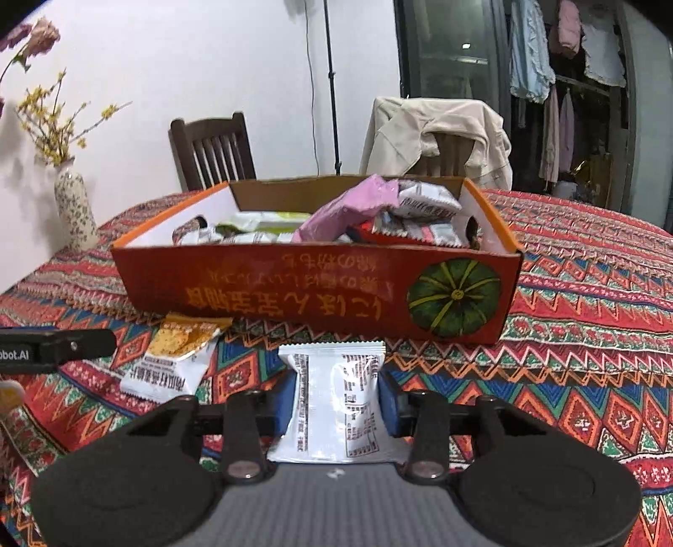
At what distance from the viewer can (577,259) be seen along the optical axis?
0.30 m

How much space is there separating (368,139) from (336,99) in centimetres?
71.7

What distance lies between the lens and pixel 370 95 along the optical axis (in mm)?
1537

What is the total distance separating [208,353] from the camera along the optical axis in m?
0.21

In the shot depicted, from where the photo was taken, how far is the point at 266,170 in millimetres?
1339

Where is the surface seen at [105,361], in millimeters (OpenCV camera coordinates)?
(-194, 48, 207)

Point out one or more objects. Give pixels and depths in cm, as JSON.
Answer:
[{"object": "orange cardboard box", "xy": [294, 290], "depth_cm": 20.5}, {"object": "orange-and-white cracker packet", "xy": [177, 357], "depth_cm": 18.6}, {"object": "flower vase", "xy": [76, 210], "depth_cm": 42.4}, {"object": "white snack packet", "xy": [337, 400], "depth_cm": 12.6}]

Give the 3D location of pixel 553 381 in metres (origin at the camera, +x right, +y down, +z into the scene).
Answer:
(0.140, 0.050, 0.162)

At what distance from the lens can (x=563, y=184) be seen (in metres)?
2.61

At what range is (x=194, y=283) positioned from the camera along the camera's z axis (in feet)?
0.73

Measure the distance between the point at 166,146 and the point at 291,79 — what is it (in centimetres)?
96.0

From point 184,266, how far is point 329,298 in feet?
0.37

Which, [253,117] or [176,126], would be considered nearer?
[176,126]

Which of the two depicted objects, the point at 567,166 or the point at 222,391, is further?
the point at 567,166

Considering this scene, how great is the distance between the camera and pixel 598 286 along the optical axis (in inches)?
9.77

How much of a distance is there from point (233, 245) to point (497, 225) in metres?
0.19

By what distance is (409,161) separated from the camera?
104.5 cm

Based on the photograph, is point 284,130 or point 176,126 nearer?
point 176,126
